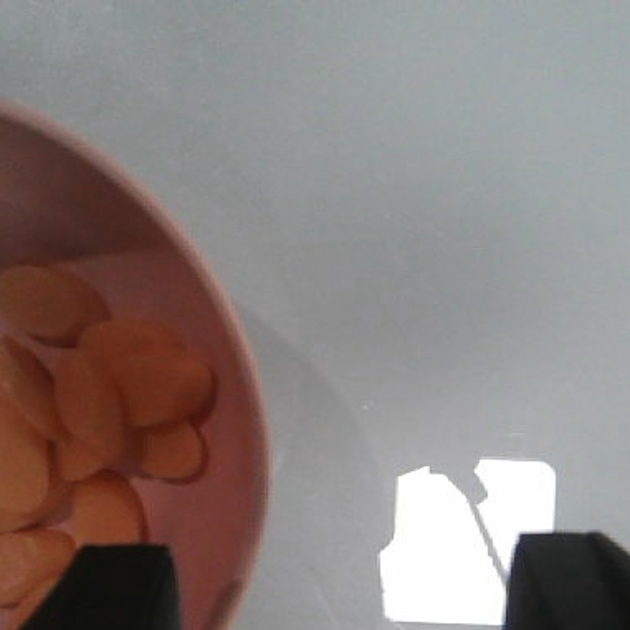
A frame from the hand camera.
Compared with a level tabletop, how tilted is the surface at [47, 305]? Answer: 13 deg
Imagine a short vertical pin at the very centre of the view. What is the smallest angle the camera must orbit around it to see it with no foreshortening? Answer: 88 deg
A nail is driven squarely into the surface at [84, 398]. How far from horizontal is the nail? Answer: 61 deg
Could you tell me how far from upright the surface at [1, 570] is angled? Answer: 73 deg
